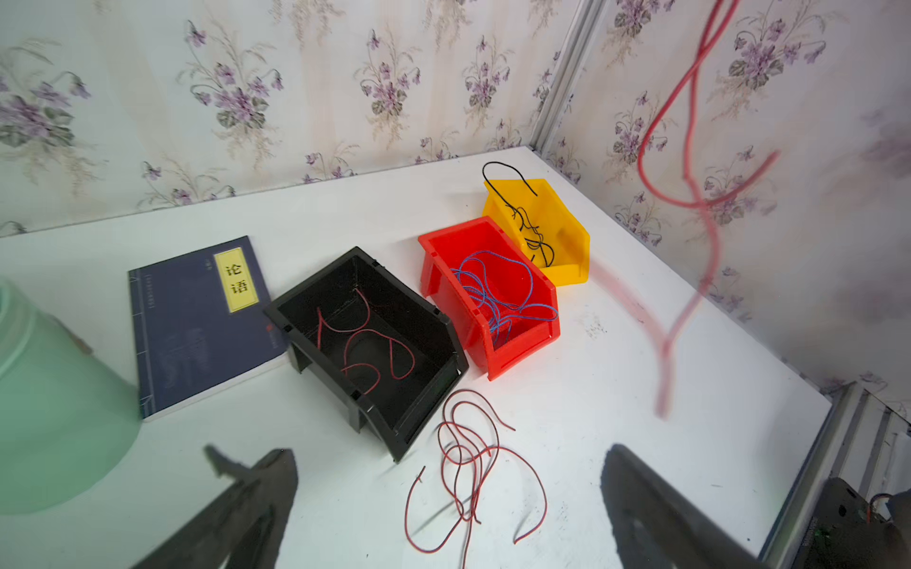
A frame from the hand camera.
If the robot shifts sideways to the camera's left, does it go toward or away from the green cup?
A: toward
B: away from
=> A
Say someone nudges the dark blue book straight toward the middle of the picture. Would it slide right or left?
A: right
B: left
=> A
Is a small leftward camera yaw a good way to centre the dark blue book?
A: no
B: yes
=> B
